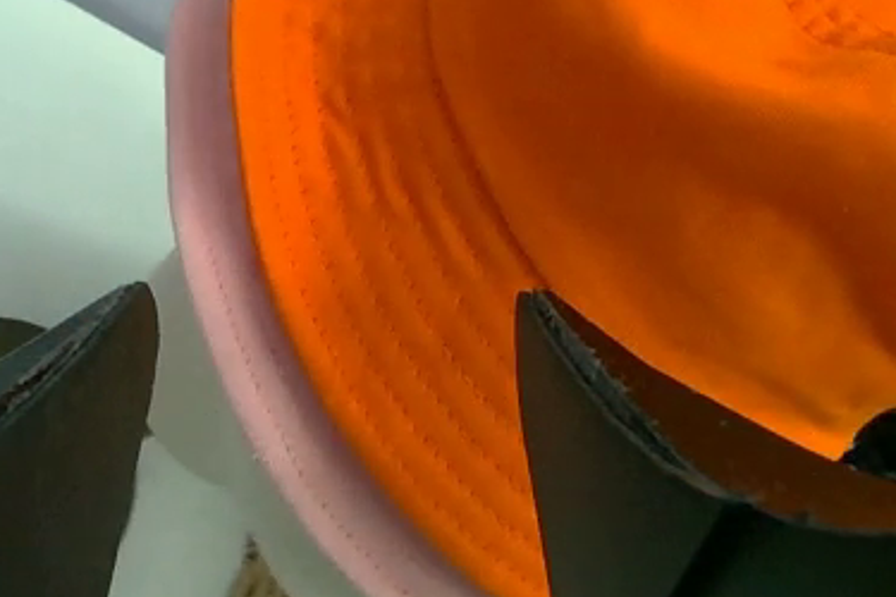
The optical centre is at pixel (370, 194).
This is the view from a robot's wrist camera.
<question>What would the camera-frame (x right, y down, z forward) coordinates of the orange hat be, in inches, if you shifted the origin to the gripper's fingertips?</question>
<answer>(2.6, -1.8, 0.8)</answer>
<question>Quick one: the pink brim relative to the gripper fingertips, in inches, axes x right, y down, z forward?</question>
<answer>(0.1, 2.2, 2.0)</answer>
